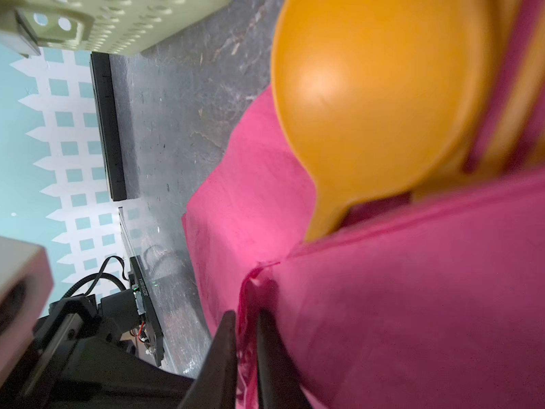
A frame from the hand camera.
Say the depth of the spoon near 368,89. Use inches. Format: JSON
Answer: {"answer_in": 1.8}
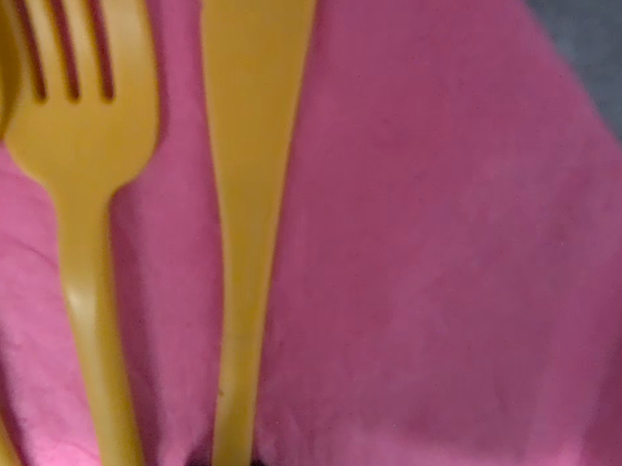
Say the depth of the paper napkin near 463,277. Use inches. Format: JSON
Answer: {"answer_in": 2.9}
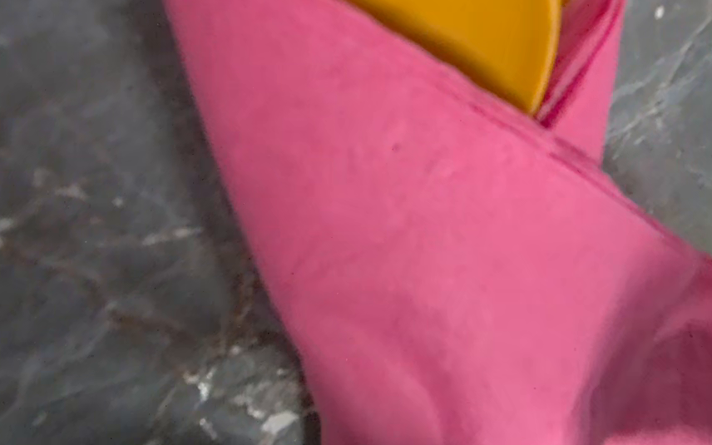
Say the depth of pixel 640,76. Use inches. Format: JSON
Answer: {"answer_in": 4.0}
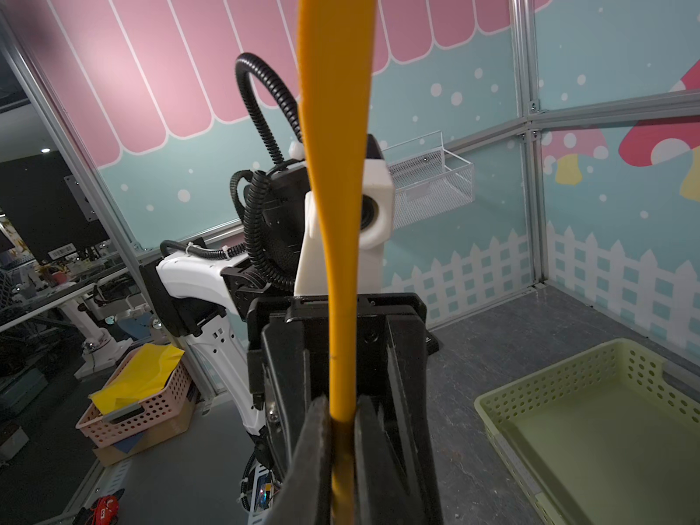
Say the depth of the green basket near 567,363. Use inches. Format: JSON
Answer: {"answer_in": 20.5}
